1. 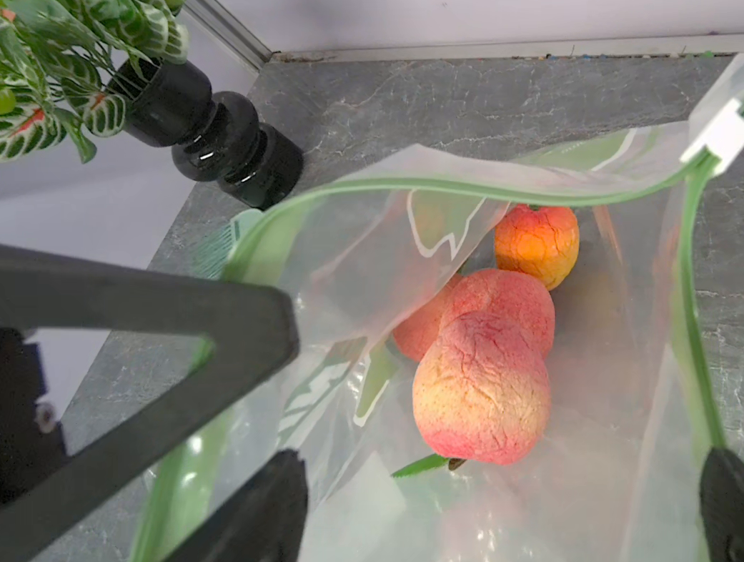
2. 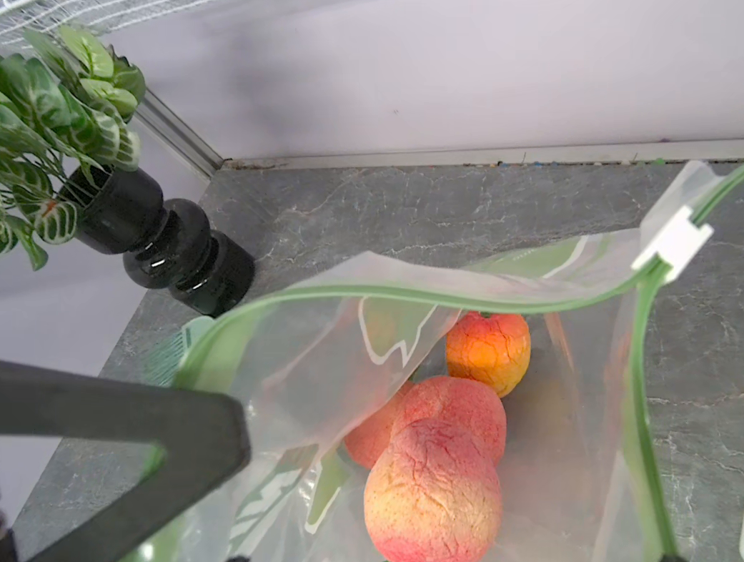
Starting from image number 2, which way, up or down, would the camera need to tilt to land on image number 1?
down

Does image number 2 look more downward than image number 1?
no

